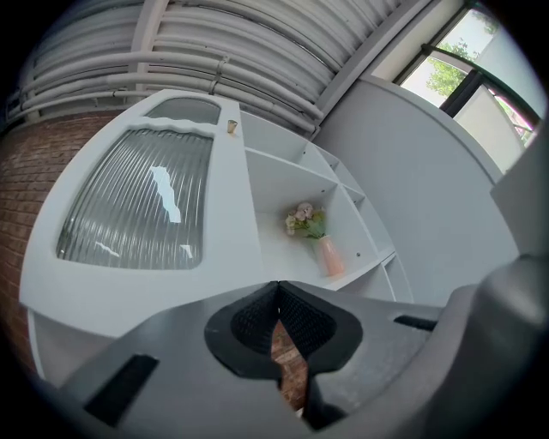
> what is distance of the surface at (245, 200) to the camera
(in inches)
I'd estimate 6.2 inches.
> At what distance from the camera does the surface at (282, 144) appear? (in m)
0.609 metres or so.
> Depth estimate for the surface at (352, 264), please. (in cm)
Estimated at 40.1 centimetres.
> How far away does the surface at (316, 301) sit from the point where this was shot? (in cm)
Estimated at 7.2 centimetres.
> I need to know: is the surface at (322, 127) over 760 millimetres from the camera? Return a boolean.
True
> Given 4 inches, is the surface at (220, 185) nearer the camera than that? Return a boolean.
False
